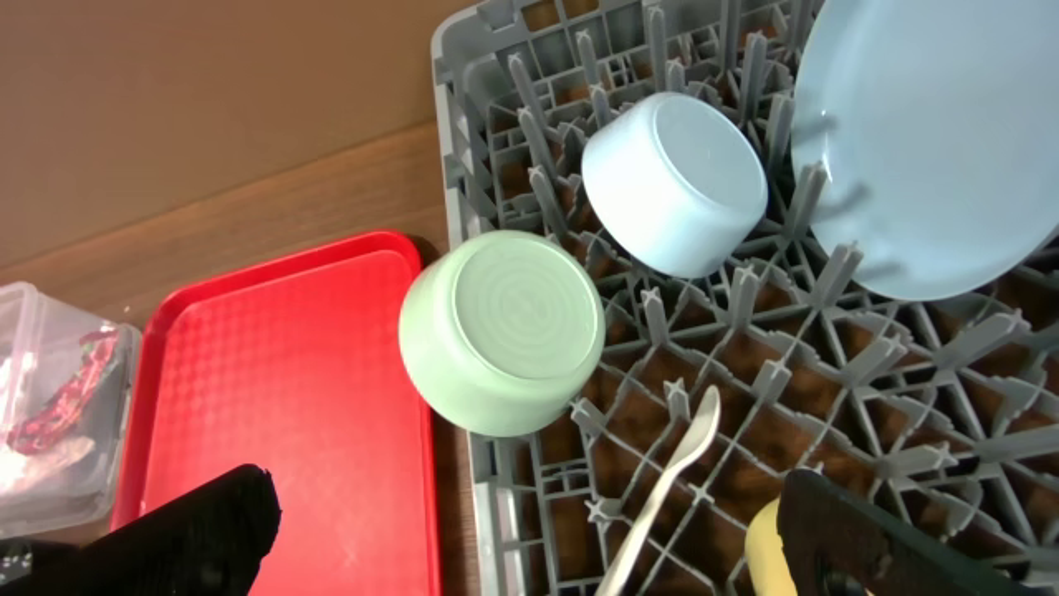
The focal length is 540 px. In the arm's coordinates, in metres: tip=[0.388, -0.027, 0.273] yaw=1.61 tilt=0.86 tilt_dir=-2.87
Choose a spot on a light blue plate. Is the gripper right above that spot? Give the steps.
Light blue plate: at (929, 85)
Where the gripper would land: (636, 514)
Error right in the picture: about 0.174 m
Error up in the picture: about 0.208 m
Picture right, in the arm's axes = (cos(yaw), sin(yaw)) = (cos(1.61), sin(1.61)) = (-0.039, 0.999)
Picture up, in the arm's axes = (-sin(yaw), cos(yaw)) = (-0.999, -0.039)
Move = error right * picture right + error up * picture up = 0.174 * (-0.039, 0.999) + 0.208 * (-0.999, -0.039) = (-0.215, 0.166) m
Goal = tip + move = (0.388, -0.027) + (-0.215, 0.166) = (0.173, 0.139) m
Distance to move = sqrt((-0.215)^2 + 0.166^2) = 0.272 m
Lined up (within 0.02 m)? 0.272 >= 0.02, so no
